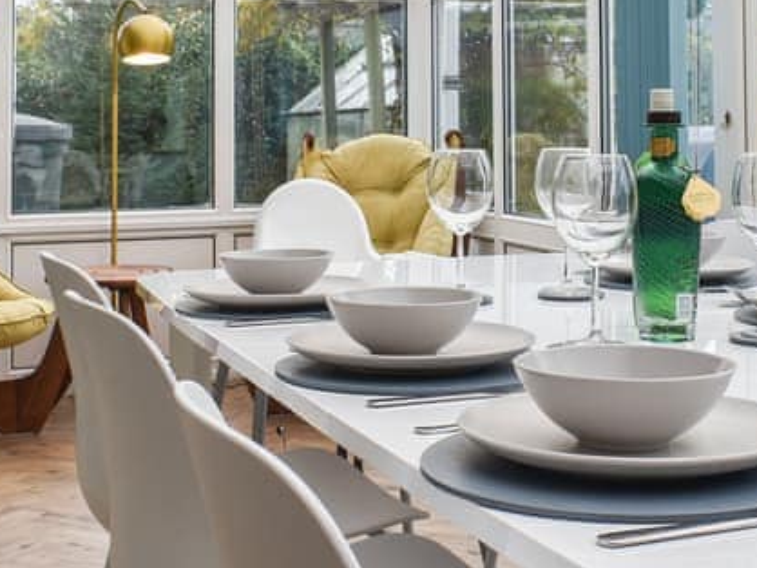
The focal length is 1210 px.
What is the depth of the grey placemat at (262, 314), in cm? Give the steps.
Opposite edges: (175, 308), (327, 313)
Actual size ≈ 23.8 cm
Size in pixels = √((327 − 175)² + (313 − 308)²) = 152 px
Depth = focal length × actual size ÷ size in pixels = 1210 × 23.8 ÷ 152 = 189.5 cm
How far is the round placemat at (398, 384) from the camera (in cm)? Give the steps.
Opposite edges: (274, 373), (518, 384)
Actual size ≈ 26.7 cm
Size in pixels = √((518 − 274)² + (384 − 373)²) = 244 px
Depth = focal length × actual size ÷ size in pixels = 1210 × 26.7 ÷ 244 = 132.4 cm
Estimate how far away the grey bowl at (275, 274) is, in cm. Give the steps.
Opposite edges: (220, 264), (331, 262)
Actual size ≈ 17.9 cm
Size in pixels = √((331 − 220)² + (264 − 262)²) = 111 px
Depth = focal length × actual size ÷ size in pixels = 1210 × 17.9 ÷ 111 = 195.1 cm
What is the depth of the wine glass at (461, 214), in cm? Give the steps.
Opposite edges: (460, 146), (460, 285)
Actual size ≈ 22.7 cm
Size in pixels = 285 − 146 = 139 px
Depth = focal length × actual size ÷ size in pixels = 1210 × 22.7 ÷ 139 = 197.6 cm
